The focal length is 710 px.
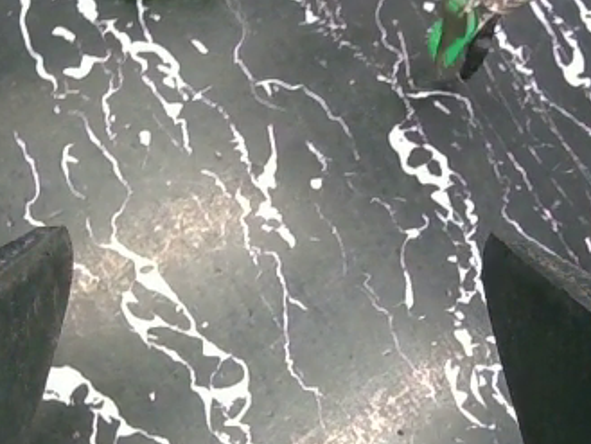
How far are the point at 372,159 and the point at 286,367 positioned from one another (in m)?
0.119

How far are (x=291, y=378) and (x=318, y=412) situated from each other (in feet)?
0.067

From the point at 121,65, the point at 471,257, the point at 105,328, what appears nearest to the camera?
the point at 105,328

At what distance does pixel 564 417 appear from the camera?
11.0cm

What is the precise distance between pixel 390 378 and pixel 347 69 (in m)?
0.166

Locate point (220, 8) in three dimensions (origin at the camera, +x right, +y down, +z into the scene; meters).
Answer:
(-0.041, -0.117, 0.377)

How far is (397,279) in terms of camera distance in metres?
0.368

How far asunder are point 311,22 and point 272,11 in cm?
2.3

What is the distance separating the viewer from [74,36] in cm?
35.1

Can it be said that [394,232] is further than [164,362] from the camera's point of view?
Yes

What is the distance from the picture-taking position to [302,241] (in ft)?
1.177

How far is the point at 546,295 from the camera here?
0.116 meters

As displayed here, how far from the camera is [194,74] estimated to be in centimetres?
36.4

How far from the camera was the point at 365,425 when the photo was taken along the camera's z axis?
13.64 inches

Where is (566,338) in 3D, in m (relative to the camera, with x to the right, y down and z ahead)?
(0.041, 0.018, 0.108)

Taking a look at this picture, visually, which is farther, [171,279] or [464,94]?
[464,94]

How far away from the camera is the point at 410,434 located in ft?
1.152

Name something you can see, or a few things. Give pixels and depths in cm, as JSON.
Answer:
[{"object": "green-headed key", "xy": [451, 35], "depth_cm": 36.5}]
